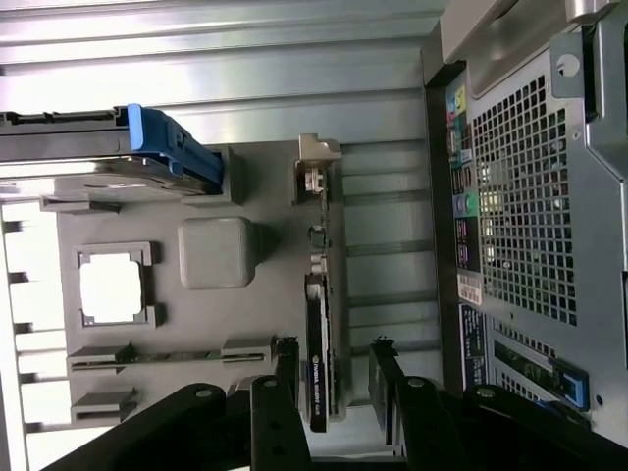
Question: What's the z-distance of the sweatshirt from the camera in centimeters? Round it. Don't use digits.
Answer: Not in this picture.

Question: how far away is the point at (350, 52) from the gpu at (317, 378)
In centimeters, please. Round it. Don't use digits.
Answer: Twenty-four centimetres.

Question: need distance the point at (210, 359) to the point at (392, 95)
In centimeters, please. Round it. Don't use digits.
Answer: Twenty-four centimetres.

